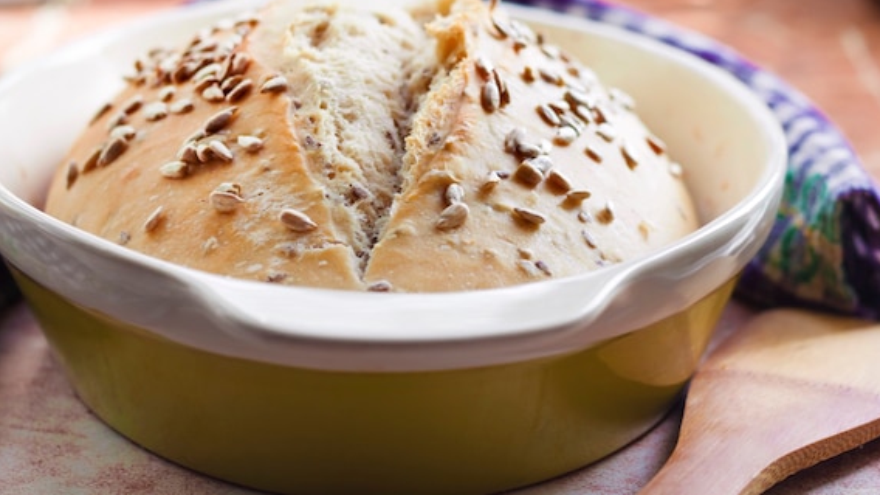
Measure the straight-line distance from the surface at (160, 317) to the loaf of bread at (372, 151). (Unit: cm) Write numbers in words.
Answer: eleven centimetres
The loaf of bread is how far from the camera in cm? Write numbers in words.
Answer: fifty-nine centimetres
Please identify which of the purple checkered cloth and the surface at (247, 385) is nearest the camera.
Answer: the surface at (247, 385)
The surface at (496, 173): less than 120 centimetres from camera?
Answer: yes
Who's closer to the camera, the surface at (160, 317) or the surface at (352, 16)?
Answer: the surface at (160, 317)
What's the spatial distance between the surface at (247, 385) and the purple checkered cloth at (821, 179) in cm? Write numbers in words.
Answer: twenty-seven centimetres
Distance between the surface at (352, 16) and the surface at (496, 173) please
(Unit: cm) Write numbers in words.
Answer: ten centimetres
